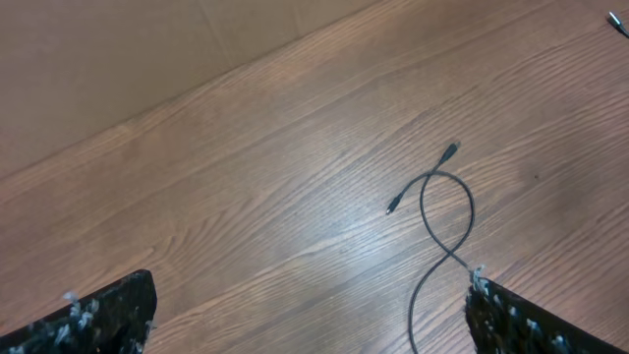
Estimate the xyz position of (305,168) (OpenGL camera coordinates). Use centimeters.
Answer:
(-1.8, 1.5, -55.5)

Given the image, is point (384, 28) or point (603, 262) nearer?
point (603, 262)

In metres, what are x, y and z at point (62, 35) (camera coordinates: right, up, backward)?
(-0.348, 0.194, -0.434)

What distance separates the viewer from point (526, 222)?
49.8cm

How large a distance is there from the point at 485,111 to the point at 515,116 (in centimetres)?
5.1

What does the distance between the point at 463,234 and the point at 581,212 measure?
18.8cm

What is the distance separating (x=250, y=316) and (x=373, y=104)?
41.3 cm

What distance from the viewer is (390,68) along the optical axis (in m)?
0.601

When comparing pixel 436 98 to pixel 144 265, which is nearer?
pixel 144 265

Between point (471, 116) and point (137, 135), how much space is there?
2.014 feet

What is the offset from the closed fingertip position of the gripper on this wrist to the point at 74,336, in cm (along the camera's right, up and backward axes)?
(-4.8, 0.1, 3.1)

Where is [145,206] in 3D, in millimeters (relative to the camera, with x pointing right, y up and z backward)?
(-298, -52, -557)

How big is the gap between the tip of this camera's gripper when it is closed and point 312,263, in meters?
0.424

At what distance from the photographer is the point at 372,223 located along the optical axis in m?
0.517

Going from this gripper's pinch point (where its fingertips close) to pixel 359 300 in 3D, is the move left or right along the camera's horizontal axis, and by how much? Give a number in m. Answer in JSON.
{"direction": "right", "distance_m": 0.067}

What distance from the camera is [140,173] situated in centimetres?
57.7

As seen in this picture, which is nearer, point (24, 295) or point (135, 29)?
point (135, 29)

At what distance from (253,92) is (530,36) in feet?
1.758

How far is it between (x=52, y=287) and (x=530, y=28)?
973 mm

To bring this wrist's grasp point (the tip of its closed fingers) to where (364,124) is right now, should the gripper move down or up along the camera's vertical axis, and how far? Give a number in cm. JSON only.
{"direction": "up", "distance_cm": 12.8}

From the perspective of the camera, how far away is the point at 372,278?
19.36 inches

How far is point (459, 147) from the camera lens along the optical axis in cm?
54.3

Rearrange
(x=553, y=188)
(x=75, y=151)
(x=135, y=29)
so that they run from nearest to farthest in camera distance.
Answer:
(x=135, y=29), (x=553, y=188), (x=75, y=151)

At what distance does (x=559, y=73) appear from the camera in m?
0.570

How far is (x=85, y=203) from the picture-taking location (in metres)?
0.568

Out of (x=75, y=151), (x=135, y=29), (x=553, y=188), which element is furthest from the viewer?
(x=75, y=151)

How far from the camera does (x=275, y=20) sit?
1.887 ft
